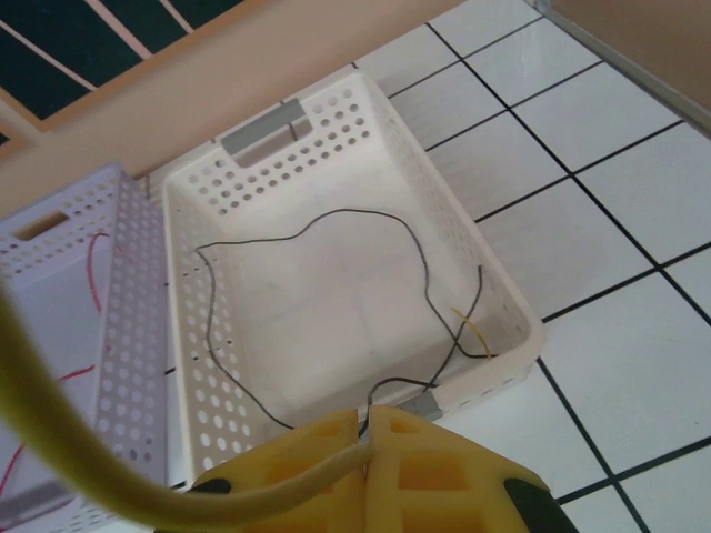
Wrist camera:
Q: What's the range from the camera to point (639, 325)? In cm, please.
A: around 27.7 centimeters
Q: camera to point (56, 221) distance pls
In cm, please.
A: around 48.8 centimeters
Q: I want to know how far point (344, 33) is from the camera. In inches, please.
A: around 20.5 inches
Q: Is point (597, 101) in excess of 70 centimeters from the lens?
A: no
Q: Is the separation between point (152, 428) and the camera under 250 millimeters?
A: no
